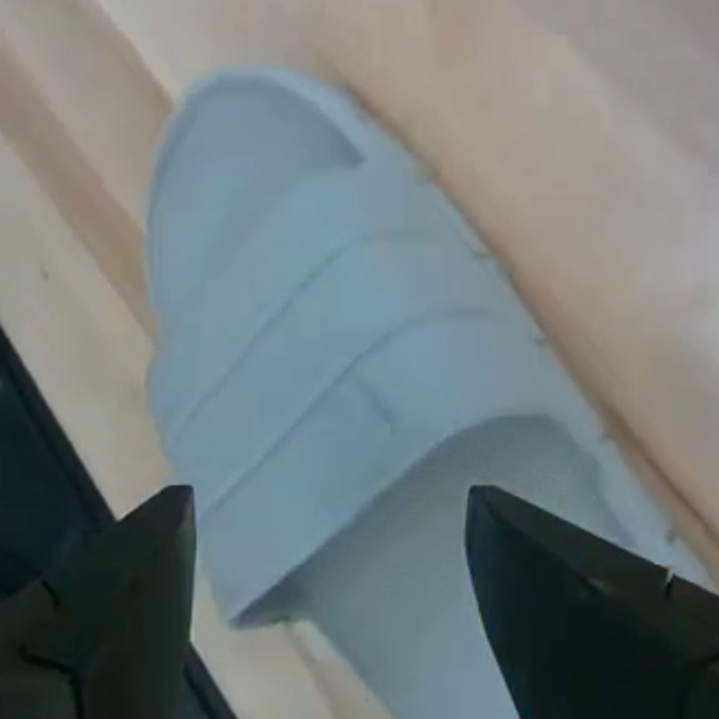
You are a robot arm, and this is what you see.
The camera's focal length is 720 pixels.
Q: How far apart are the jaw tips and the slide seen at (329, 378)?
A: 51 mm
